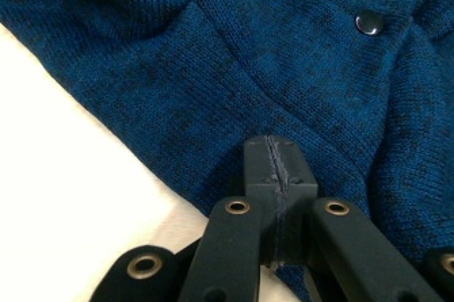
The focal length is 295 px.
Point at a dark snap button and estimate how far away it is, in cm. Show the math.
Pixel: (369, 22)
Edge pixels: (355, 22), (384, 22)
Apparent size = 384 - 355 = 29 px
True size ~ 1.3 cm
Distance from the camera = focal length * true size / apparent size = 295 * 1.3 / 29 = 13.2 cm
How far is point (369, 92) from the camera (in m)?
0.112
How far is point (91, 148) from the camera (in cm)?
11.6
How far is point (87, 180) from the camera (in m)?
0.112
